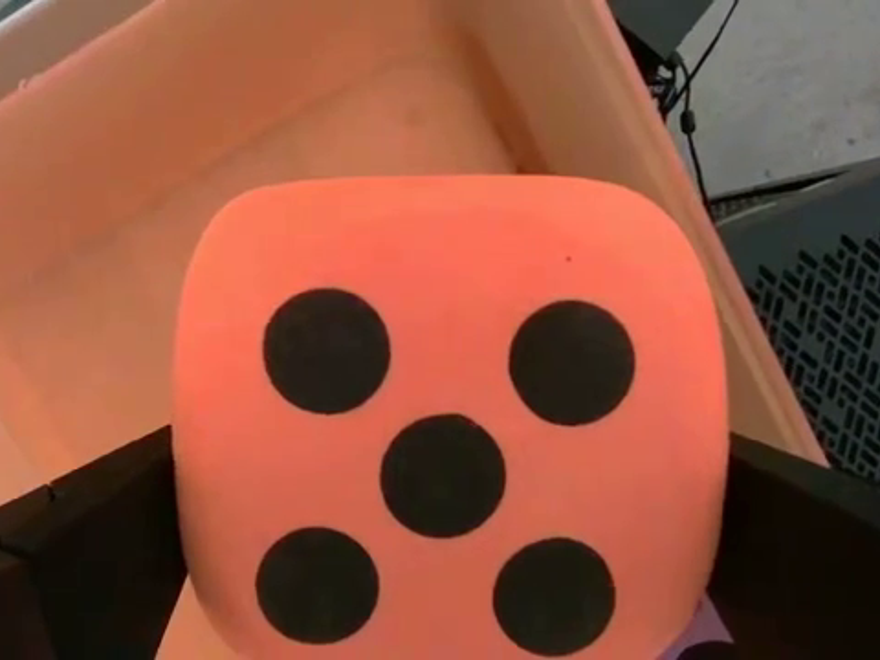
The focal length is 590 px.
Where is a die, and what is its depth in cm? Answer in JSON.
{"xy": [450, 409], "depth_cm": 7.6}
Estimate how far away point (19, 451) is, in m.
0.175
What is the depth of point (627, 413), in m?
0.076
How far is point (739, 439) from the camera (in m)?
0.088
